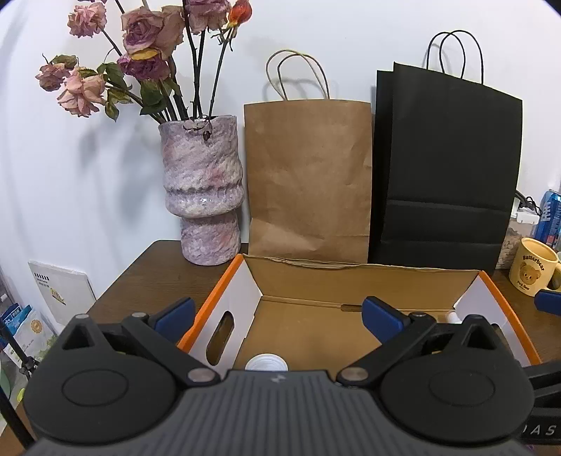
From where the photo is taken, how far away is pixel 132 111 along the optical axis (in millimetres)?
439

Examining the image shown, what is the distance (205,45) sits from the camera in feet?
1.221

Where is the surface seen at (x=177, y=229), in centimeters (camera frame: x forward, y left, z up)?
(53.8, 22.0, 1.1)

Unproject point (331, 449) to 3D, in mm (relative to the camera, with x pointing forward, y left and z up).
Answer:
(36, -10, -40)

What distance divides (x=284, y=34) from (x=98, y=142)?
18.16 inches

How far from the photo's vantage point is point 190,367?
0.204 feet

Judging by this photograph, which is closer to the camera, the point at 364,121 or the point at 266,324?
the point at 266,324

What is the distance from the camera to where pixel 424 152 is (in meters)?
0.315

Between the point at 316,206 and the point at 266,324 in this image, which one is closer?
the point at 266,324

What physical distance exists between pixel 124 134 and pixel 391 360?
59.3 cm

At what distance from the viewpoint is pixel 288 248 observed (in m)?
0.436

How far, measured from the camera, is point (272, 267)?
0.327m

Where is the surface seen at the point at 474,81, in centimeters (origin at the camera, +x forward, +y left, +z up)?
(33.2, -37.6, 29.4)

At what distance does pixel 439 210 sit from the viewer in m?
0.343

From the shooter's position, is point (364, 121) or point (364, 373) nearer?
point (364, 373)

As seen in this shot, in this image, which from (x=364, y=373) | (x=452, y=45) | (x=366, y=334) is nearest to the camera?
(x=364, y=373)

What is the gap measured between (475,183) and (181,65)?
1.793ft

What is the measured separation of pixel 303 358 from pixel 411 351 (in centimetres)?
21.3

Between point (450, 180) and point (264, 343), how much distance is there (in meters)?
0.342

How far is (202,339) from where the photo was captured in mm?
213

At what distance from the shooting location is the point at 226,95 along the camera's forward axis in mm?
412

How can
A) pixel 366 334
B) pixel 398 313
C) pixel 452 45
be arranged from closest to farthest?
pixel 398 313 < pixel 366 334 < pixel 452 45

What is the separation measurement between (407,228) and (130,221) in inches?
22.66
